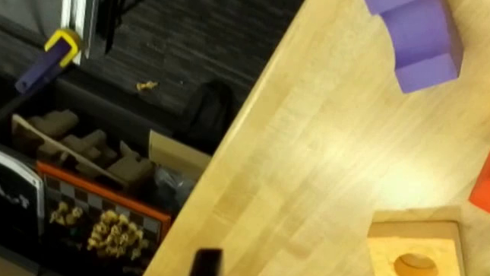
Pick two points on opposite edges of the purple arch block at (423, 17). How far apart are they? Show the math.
True size ≈ 3.9 cm
Edge pixels: (387, 30), (448, 9)
Apparent size = √((448 - 387)² + (30 - 9)²) = 65 px
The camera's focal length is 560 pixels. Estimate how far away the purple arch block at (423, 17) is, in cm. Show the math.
Depth = focal length × true size / apparent size = 560 × 3.9 / 65 = 33.6 cm
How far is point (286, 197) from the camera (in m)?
0.523
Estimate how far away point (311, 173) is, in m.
0.495
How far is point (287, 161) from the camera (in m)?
0.495
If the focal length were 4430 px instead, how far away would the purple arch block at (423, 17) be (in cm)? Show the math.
Depth = focal length × true size / apparent size = 4430 × 3.9 / 65 = 265.8 cm
